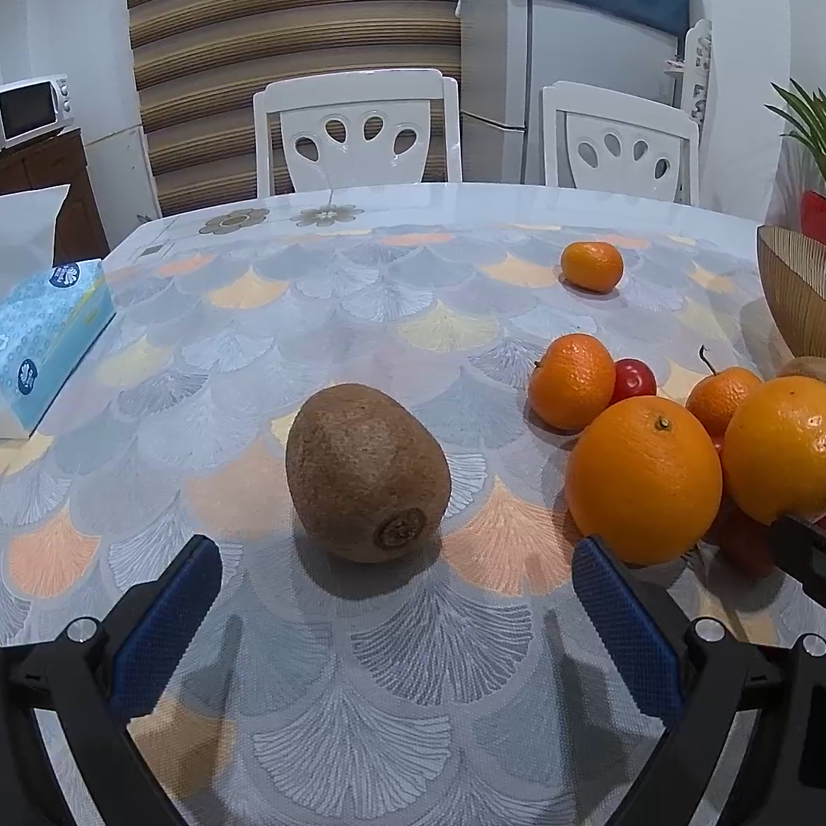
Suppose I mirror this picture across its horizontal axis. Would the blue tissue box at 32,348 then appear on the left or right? left
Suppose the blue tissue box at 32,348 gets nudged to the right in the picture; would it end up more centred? yes
